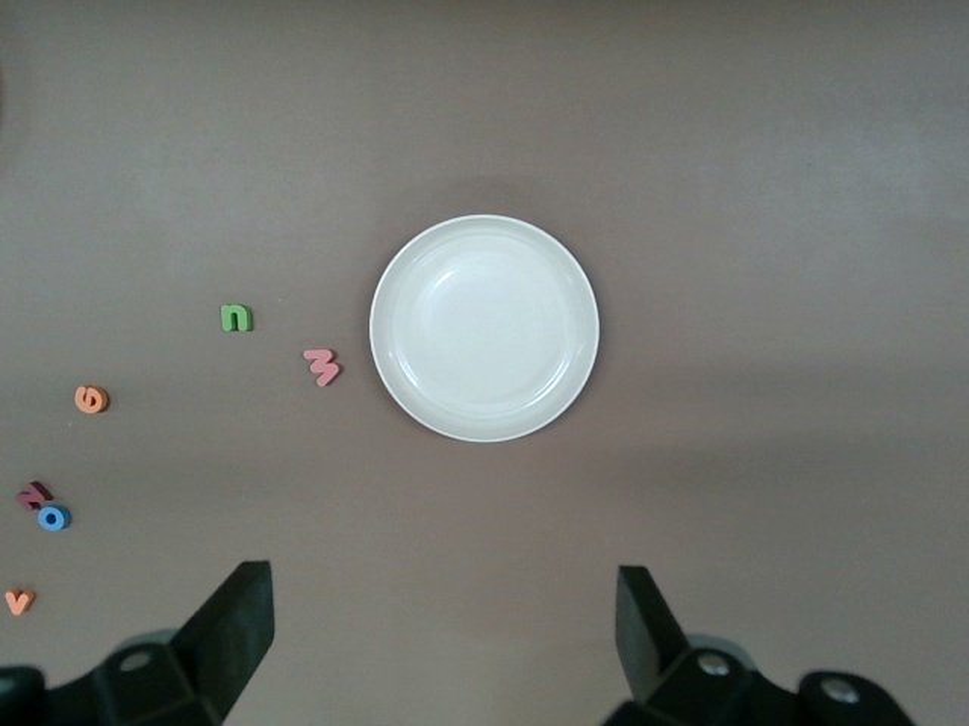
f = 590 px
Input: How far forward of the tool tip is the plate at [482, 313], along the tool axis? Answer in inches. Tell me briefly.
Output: 14.6 in more.
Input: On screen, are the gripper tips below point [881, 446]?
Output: Yes.
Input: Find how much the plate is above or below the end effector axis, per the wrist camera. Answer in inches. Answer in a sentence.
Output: Moving 2.5 in up aligns it.
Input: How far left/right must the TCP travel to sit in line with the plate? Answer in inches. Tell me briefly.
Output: Roughly 0.4 in right.
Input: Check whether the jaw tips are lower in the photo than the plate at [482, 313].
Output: Yes.
